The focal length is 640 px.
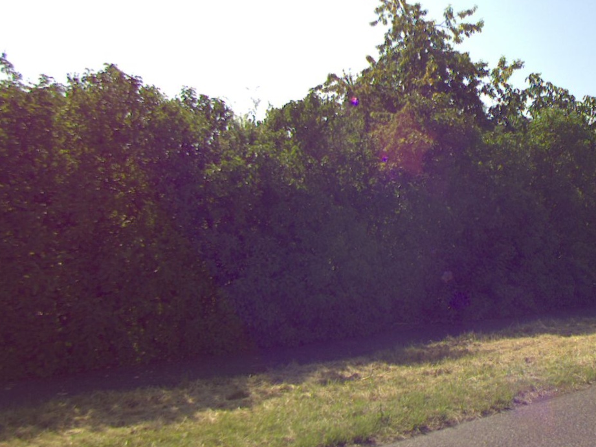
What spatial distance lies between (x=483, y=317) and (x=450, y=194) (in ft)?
8.62

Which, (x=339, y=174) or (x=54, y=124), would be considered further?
(x=339, y=174)

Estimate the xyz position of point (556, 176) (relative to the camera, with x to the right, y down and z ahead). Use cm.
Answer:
(643, -113, 1519)

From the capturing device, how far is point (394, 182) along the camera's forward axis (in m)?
12.3

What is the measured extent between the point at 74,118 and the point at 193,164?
1.65 meters

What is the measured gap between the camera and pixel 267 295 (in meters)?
9.50

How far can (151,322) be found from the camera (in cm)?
877

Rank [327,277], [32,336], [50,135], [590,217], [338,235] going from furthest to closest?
[590,217] → [338,235] → [327,277] → [50,135] → [32,336]

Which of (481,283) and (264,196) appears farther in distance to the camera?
(481,283)

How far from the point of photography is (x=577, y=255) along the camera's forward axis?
14068 mm

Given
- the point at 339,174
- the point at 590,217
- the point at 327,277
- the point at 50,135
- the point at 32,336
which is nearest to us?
the point at 32,336

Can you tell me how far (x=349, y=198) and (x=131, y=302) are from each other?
4.44 m

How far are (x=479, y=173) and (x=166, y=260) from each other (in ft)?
23.7

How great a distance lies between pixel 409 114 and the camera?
13.4 meters

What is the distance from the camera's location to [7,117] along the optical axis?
9.47m

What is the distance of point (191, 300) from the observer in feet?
30.3

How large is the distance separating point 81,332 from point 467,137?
775 cm

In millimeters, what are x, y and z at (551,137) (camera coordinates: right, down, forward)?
(5797, -1901, 13962)

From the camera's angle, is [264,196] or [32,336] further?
[264,196]

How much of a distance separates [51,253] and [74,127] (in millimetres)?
1771

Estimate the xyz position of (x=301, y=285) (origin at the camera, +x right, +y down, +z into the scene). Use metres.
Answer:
(0.07, 0.88, 9.64)

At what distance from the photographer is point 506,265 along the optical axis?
498 inches

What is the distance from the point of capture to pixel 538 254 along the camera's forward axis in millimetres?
12884
